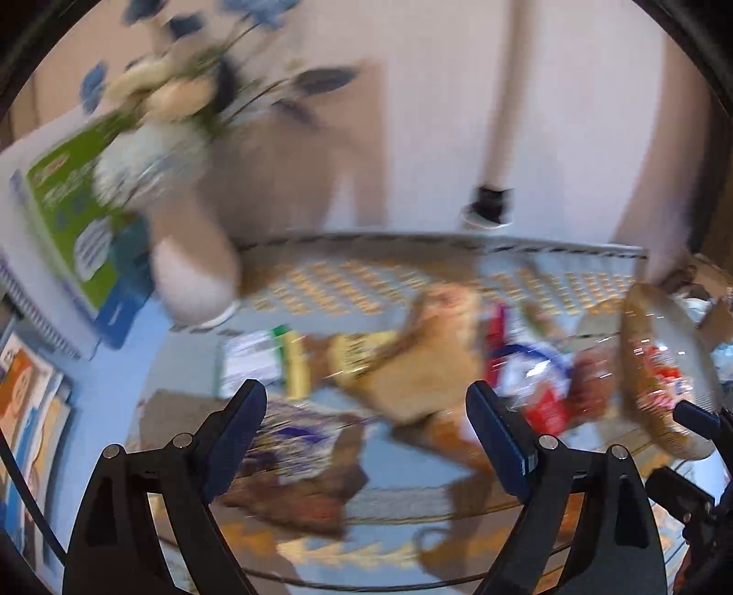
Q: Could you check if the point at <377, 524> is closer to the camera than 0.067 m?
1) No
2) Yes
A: 1
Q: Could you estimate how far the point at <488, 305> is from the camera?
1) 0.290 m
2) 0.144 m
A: 1
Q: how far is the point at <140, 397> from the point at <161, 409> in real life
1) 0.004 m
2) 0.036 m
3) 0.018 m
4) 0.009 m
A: 2
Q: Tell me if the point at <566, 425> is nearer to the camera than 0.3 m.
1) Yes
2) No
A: 1
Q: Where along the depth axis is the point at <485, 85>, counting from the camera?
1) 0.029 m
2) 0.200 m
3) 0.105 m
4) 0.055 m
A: 2
